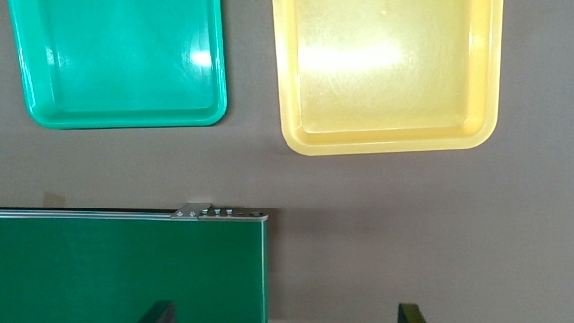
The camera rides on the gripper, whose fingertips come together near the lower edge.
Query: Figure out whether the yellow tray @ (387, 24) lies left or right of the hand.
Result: right
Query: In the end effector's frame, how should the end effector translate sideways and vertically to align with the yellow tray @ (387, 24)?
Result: right by 10.3 cm, up by 20.8 cm
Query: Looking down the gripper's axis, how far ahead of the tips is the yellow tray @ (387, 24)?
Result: approx. 32.4 cm
